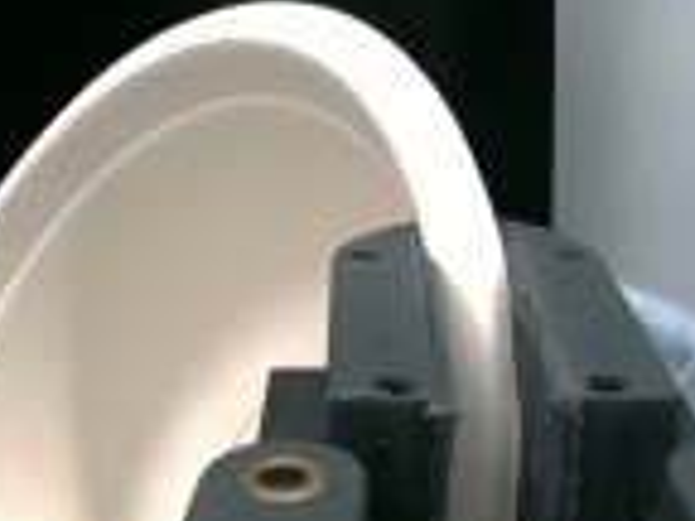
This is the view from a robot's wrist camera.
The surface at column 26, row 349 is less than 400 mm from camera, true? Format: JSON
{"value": true}
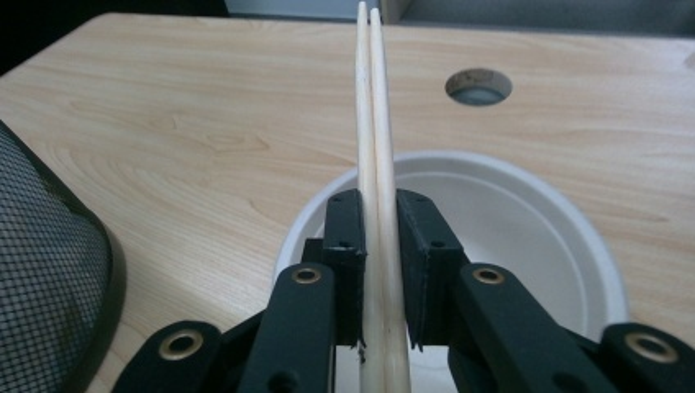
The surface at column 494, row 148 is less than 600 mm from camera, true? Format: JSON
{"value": true}
